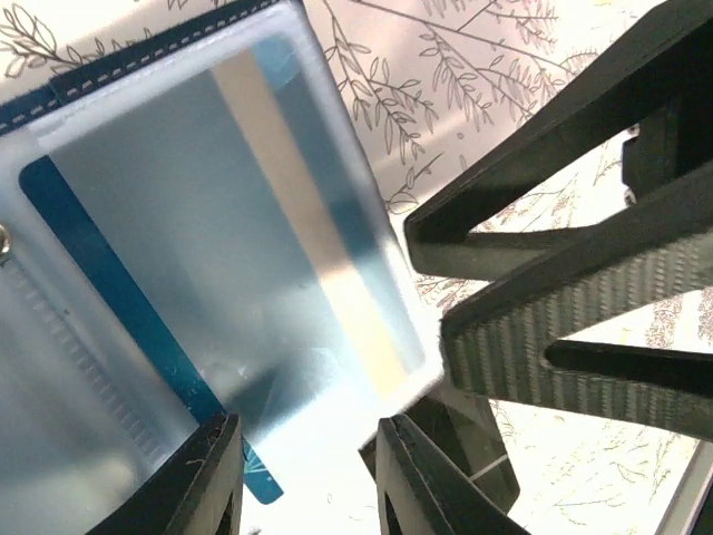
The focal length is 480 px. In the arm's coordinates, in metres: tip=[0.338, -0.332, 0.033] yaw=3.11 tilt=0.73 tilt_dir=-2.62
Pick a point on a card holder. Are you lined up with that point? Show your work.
Card holder: at (204, 266)
Where the gripper would land if lowered vertically: (273, 418)
Offset right in the picture: about -0.015 m
Offset up in the picture: about 0.035 m
Picture right, in the arm's axes = (cos(yaw), sin(yaw)) = (cos(3.11), sin(3.11)) = (-1.000, 0.032)
Picture up, in the arm's axes = (-sin(yaw), cos(yaw)) = (-0.032, -1.000)
Move = offset right * picture right + offset up * picture up = -0.015 * (-1.000, 0.032) + 0.035 * (-0.032, -1.000) = (0.014, -0.035) m
New position = tip + move = (0.338, -0.332) + (0.014, -0.035) = (0.352, -0.367) m
Distance to move = sqrt(0.014^2 + (-0.035)^2) = 0.038 m
Lined up (within 0.02 m)? 0.038 >= 0.02, so no
